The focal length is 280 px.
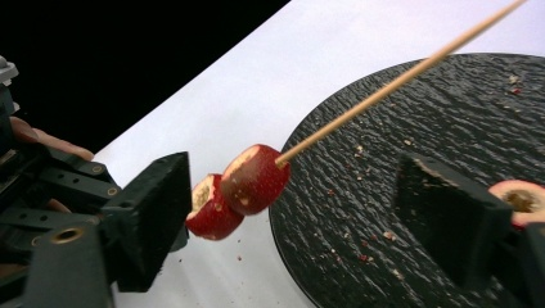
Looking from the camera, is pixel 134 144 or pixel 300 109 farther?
pixel 134 144

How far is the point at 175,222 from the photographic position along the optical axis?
8.3 cm

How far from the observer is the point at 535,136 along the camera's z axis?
155 mm

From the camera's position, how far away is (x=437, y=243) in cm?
7.5

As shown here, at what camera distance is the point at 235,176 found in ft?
0.38

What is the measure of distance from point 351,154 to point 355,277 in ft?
0.30

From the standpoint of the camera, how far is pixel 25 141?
161 millimetres

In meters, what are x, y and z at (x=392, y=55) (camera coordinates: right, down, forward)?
(0.123, -0.100, 0.283)

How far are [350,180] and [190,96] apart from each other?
12.48 inches

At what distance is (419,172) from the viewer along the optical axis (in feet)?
0.26

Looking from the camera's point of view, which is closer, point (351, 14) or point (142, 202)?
point (142, 202)

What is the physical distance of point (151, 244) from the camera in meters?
0.07

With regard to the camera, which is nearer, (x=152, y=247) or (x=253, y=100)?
(x=152, y=247)

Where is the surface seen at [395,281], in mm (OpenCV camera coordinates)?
(62, 65, 140)

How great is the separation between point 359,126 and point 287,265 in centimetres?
12.0

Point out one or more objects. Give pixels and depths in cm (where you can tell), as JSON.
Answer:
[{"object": "black plate", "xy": [417, 140], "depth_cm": 19.2}, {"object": "thin wooden skewer", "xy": [397, 80]}]

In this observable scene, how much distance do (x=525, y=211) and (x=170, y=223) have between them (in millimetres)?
150

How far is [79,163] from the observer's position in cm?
16.8
